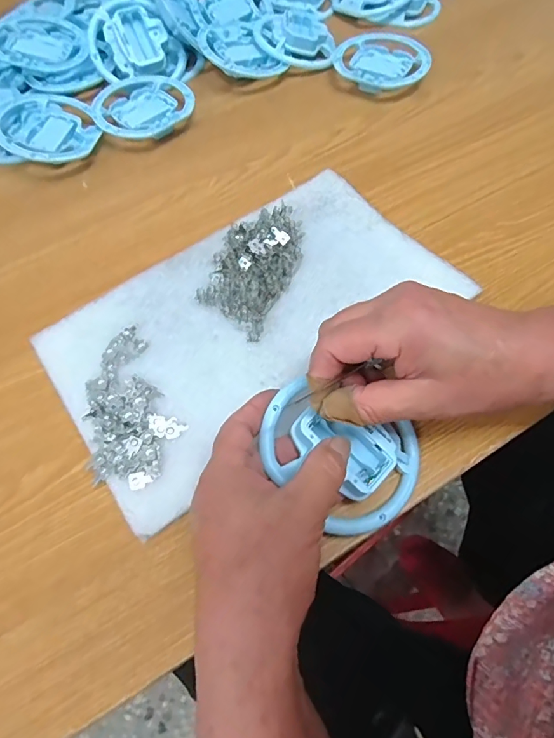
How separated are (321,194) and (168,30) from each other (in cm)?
29.3

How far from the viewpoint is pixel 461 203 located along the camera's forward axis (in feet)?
1.403

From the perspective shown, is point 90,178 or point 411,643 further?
point 90,178

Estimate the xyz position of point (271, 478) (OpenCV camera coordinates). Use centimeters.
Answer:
(-0.3, 6.7, 27.6)

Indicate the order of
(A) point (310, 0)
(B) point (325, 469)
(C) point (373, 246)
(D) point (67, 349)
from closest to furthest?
(B) point (325, 469) → (D) point (67, 349) → (C) point (373, 246) → (A) point (310, 0)

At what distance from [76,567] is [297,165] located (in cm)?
40.0

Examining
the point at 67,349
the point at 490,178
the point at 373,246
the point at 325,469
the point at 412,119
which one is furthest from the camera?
the point at 412,119

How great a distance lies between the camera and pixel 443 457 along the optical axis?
0.306 meters

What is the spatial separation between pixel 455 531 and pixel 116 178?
0.960 meters

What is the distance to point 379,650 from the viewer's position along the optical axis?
385 millimetres

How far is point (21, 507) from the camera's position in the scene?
30.0cm

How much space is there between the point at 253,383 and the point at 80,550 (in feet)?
0.508

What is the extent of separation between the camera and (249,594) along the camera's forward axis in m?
0.195

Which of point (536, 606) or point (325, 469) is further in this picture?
point (536, 606)

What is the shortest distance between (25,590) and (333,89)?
572 mm

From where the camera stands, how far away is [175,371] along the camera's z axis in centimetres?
33.4

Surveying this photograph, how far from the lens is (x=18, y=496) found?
303 millimetres

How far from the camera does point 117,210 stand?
1.429ft

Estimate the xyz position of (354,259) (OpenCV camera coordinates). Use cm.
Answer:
(6.5, -9.2, 38.0)

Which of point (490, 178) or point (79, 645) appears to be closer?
point (79, 645)

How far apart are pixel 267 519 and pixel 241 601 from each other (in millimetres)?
36

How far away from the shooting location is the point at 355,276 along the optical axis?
371 mm

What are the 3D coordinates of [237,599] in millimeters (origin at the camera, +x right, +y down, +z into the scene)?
(-17, 99, 195)
